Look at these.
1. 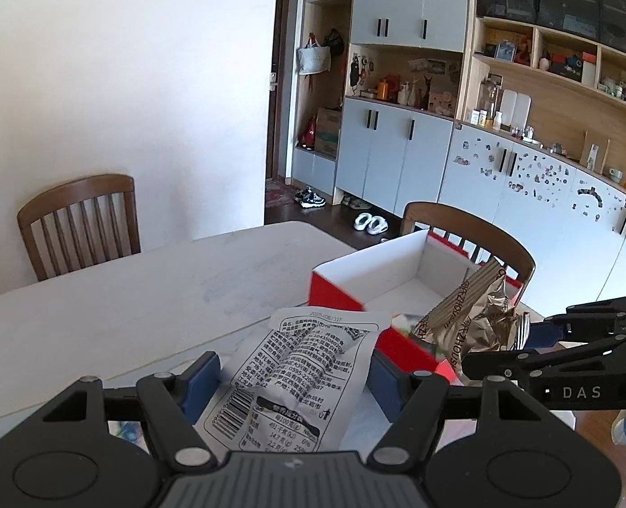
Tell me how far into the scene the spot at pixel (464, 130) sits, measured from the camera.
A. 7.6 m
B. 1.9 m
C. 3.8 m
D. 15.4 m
B. 1.9 m
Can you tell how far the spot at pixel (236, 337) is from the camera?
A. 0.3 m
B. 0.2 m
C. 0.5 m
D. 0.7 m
C. 0.5 m
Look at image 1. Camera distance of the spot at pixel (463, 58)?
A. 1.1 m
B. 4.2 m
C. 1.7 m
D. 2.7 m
C. 1.7 m
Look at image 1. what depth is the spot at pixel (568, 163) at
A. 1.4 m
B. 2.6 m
A. 1.4 m
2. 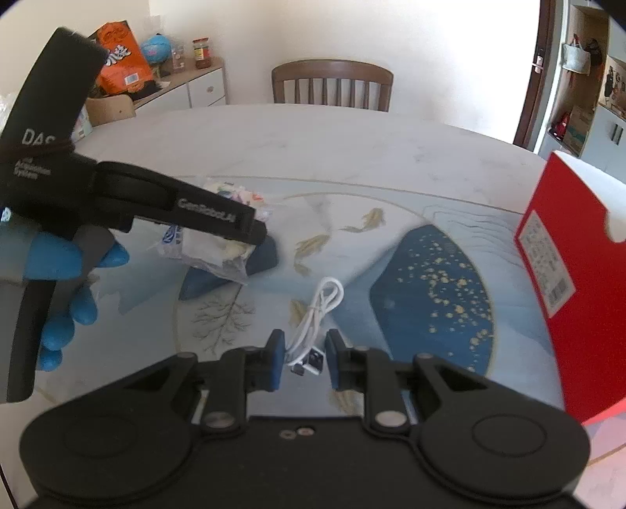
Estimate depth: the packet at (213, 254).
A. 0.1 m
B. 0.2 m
B. 0.2 m
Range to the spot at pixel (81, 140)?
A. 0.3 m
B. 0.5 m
B. 0.5 m
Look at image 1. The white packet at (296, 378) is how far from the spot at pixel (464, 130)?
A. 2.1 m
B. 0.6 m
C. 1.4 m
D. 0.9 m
A. 2.1 m
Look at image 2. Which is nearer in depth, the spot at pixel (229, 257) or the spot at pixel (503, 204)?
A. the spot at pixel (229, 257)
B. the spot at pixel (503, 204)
A. the spot at pixel (229, 257)
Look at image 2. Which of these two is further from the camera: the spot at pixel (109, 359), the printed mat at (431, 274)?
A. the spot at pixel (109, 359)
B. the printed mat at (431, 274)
B. the printed mat at (431, 274)
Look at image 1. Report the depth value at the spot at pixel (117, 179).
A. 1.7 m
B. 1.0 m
B. 1.0 m
